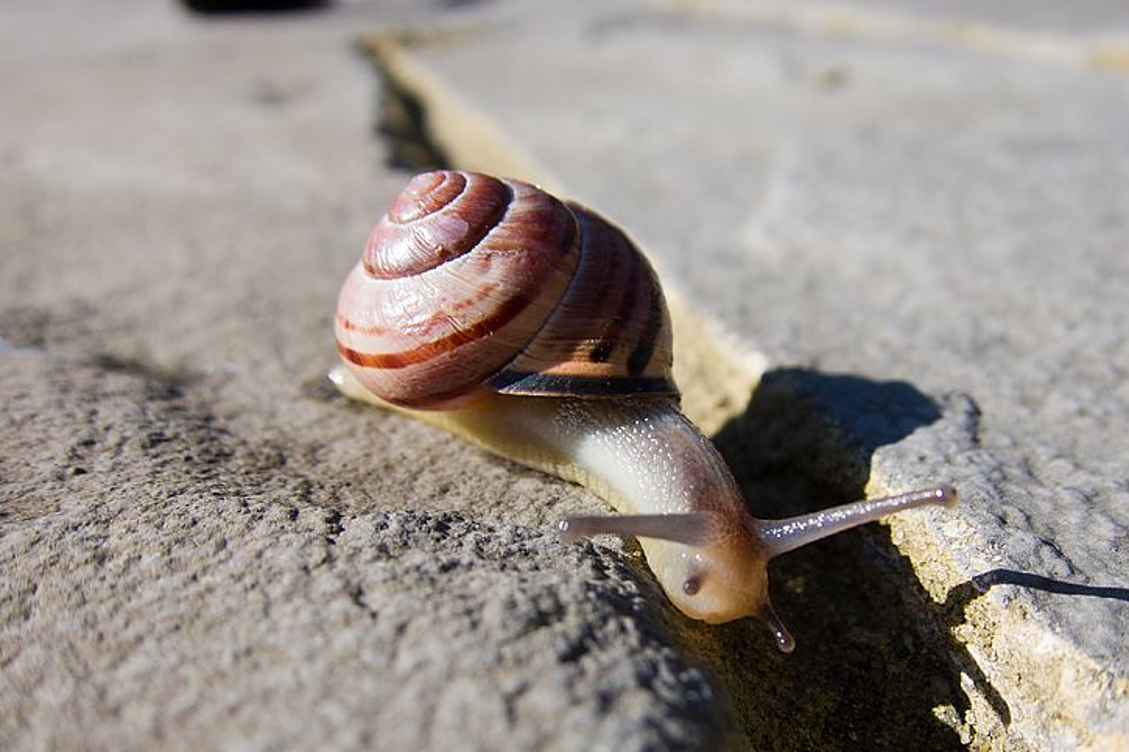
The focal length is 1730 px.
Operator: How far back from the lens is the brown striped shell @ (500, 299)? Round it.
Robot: 11cm
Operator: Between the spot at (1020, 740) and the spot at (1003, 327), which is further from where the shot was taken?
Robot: the spot at (1003, 327)
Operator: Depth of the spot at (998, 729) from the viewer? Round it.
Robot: 9cm
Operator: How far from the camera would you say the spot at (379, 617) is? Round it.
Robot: 9cm
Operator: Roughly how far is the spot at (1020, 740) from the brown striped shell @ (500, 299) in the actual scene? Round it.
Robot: 4cm
